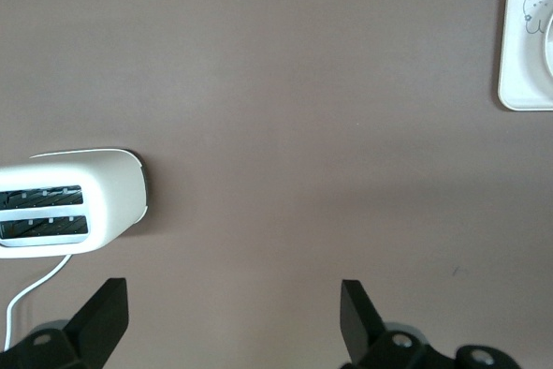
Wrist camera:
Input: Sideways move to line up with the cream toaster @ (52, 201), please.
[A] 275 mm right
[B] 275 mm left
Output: [B] 275 mm left
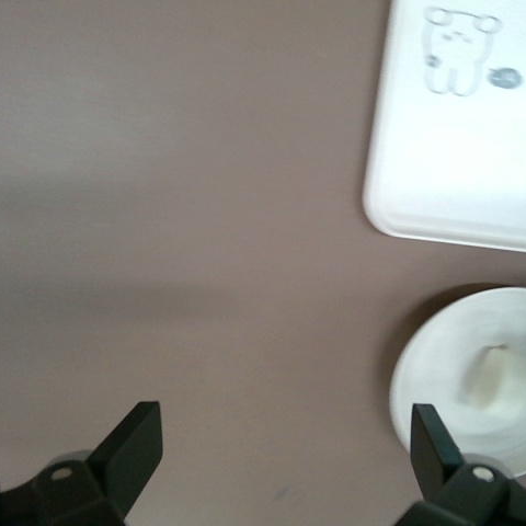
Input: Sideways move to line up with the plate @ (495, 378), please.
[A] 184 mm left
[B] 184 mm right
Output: [B] 184 mm right
